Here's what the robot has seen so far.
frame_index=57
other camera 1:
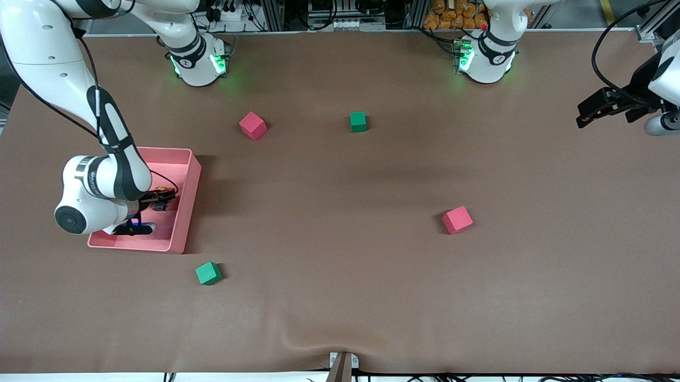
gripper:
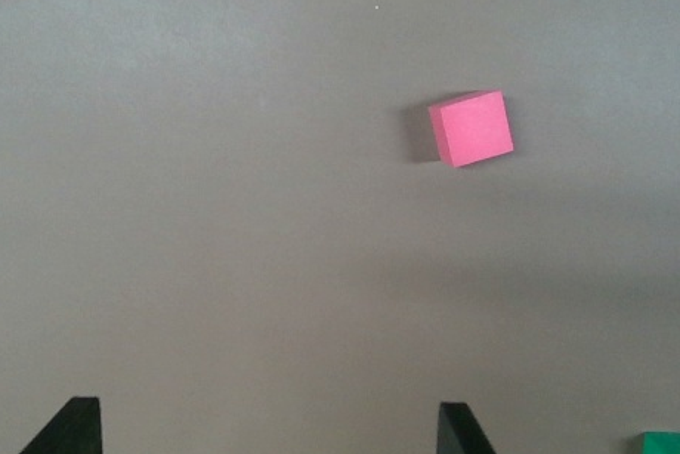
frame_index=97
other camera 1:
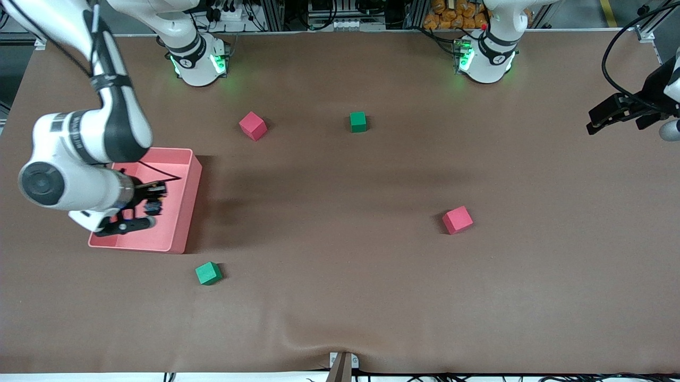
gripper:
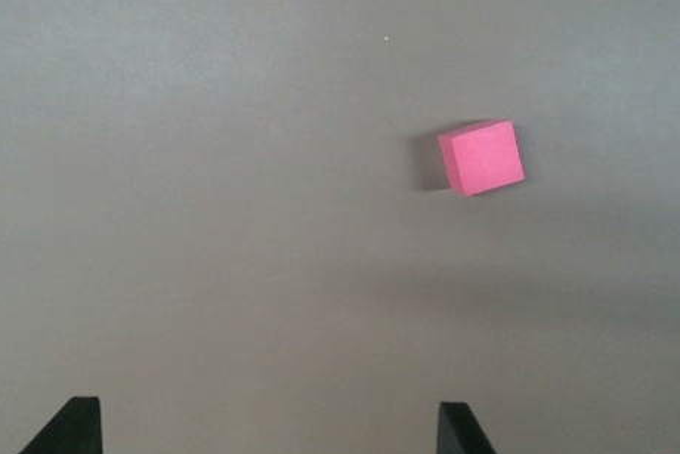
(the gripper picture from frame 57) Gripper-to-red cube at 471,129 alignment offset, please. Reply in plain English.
6.6 inches to the right and 4.4 inches up, then it's aligned.
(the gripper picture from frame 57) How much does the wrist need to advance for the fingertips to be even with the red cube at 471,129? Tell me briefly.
Something like 15.5 inches.
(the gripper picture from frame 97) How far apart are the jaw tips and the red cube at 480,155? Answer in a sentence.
The fingertips are 17.5 inches from the red cube at 480,155.
